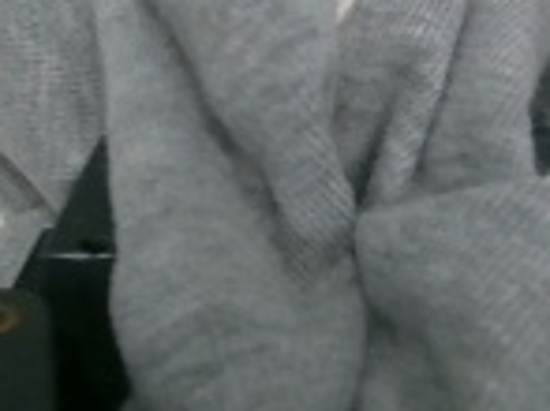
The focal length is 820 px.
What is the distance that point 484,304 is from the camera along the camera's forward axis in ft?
0.238

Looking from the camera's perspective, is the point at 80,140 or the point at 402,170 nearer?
the point at 402,170

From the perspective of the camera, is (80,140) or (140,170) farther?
(80,140)

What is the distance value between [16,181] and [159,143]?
0.133ft

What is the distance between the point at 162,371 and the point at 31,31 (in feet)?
0.192

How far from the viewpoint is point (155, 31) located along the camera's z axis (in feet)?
0.310

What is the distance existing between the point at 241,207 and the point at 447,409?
0.091ft

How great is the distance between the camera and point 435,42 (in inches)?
3.47

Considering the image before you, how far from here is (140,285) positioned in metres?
0.077

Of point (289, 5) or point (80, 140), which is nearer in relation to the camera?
point (289, 5)

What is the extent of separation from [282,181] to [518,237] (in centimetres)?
2.3

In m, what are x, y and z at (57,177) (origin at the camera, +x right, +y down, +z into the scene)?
(-0.030, -0.004, 0.111)

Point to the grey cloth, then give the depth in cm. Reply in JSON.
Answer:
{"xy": [518, 20], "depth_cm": 9.2}

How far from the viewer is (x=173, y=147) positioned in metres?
0.087

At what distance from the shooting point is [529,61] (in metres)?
0.091

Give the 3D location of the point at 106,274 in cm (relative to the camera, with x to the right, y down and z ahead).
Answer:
(-1.6, 0.7, 8.0)

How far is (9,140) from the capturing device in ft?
0.377

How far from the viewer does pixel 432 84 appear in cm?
8.7
